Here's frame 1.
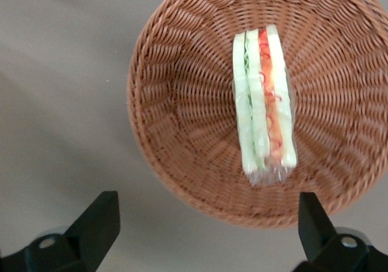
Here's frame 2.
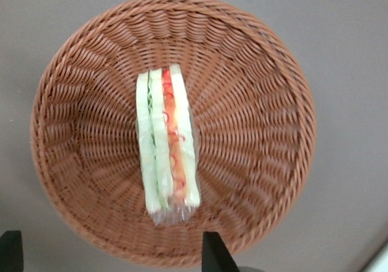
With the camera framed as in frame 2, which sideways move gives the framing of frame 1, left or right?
Left.
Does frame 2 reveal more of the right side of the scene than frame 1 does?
Yes.
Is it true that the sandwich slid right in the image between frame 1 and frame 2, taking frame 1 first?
No.
